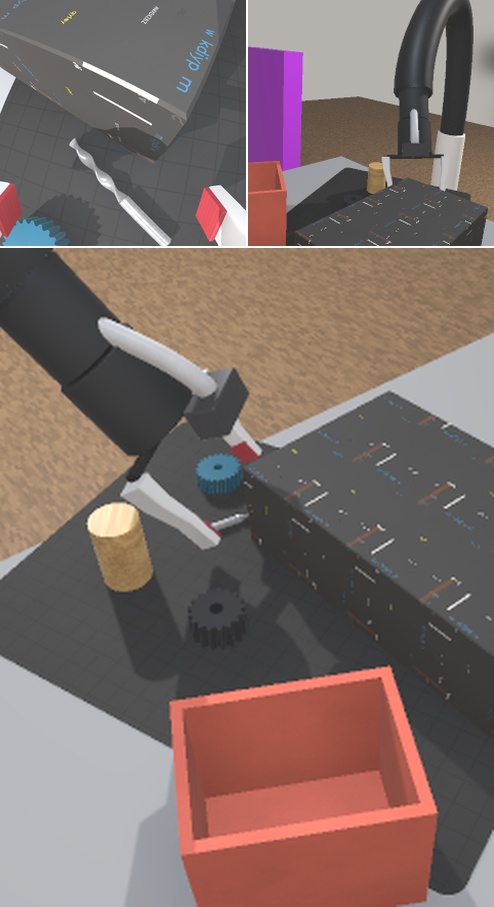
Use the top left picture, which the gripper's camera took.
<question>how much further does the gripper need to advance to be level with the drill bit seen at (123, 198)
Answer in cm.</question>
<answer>The drill bit seen at (123, 198) lies ahead of the gripper tips, along the gripper axis, by 1.4cm.</answer>
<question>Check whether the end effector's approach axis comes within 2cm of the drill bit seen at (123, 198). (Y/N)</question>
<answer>Y</answer>
